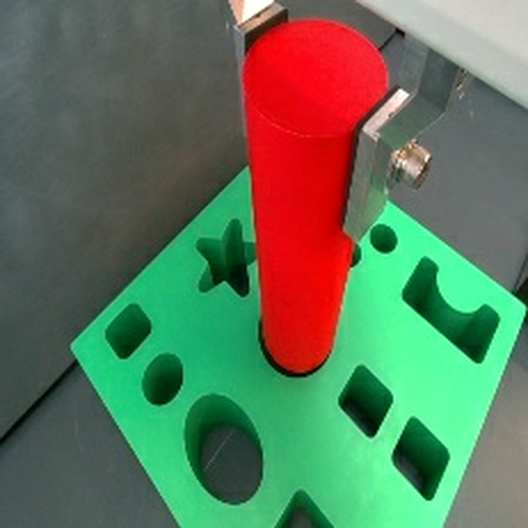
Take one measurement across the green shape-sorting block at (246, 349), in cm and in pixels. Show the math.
Real size ≈ 24.7 cm
Edges: (118, 300), (476, 438)
Size in pixels = √((476 − 118)² + (438 − 300)²) = 384 px
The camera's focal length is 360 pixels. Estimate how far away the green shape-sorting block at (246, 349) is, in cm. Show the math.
Depth = focal length × real size / size in pixels = 360 × 24.7 / 384 = 23.2 cm
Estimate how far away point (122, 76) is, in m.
0.303
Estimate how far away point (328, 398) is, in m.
0.224
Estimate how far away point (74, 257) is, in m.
0.282
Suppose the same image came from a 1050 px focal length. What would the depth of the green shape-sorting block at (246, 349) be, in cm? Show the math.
Depth = focal length × real size / size in pixels = 1050 × 24.7 / 384 = 67.5 cm
